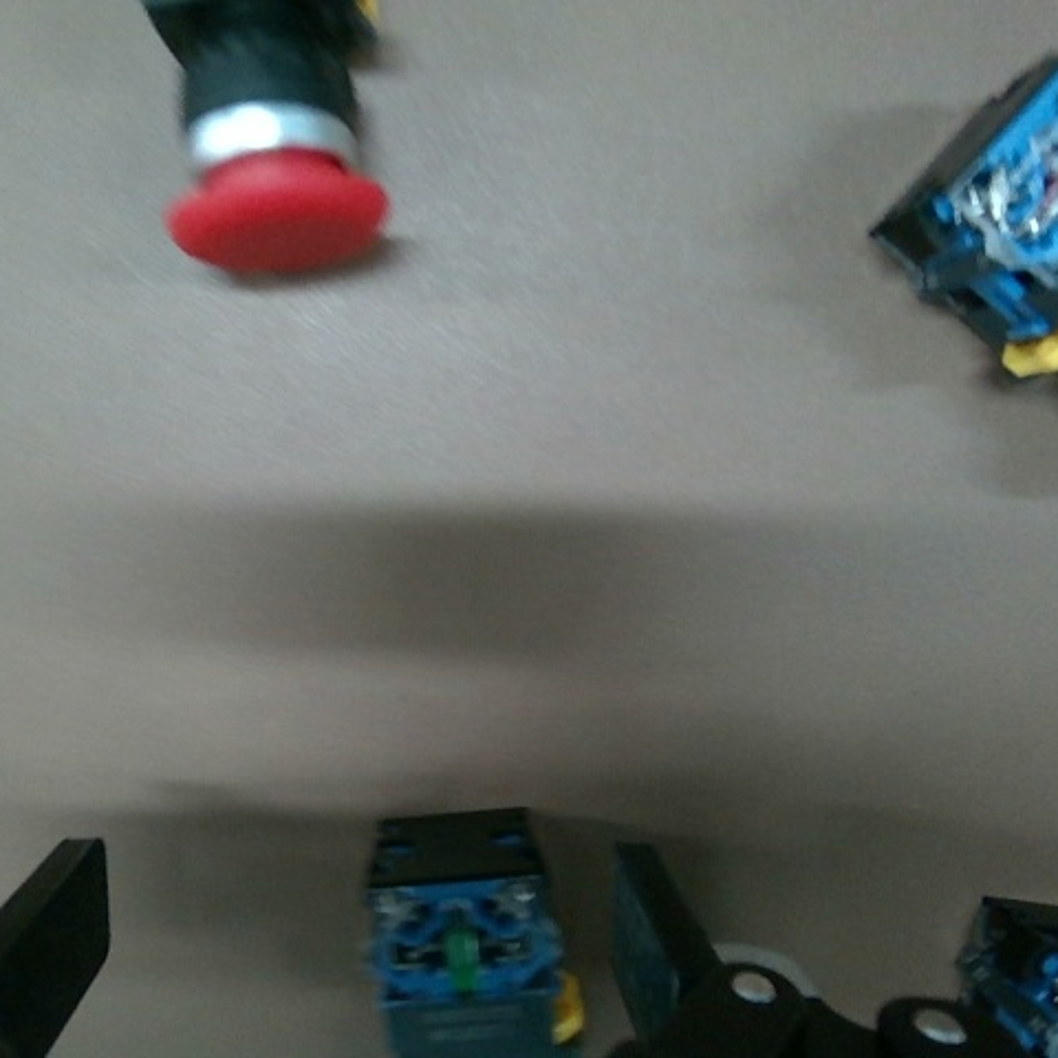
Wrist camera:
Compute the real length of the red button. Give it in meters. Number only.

0.037

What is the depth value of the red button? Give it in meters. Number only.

0.142

